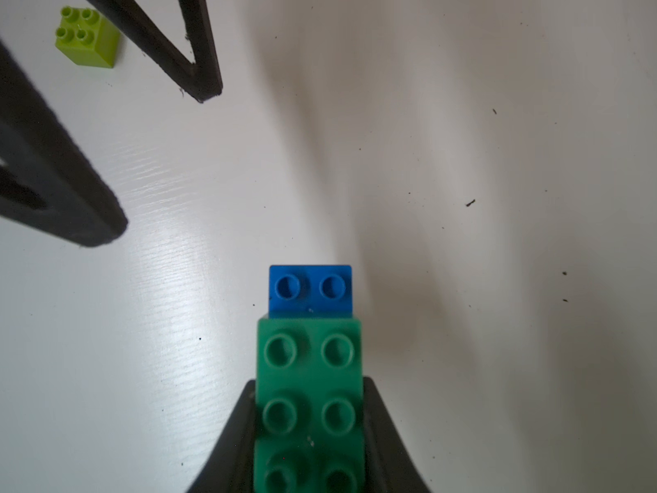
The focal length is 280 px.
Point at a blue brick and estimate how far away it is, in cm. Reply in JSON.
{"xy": [313, 290], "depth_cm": 9.2}
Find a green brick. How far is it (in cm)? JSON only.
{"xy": [308, 387], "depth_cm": 7.7}
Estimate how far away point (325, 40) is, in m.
0.212
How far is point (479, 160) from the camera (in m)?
0.199
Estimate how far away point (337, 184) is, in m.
0.201
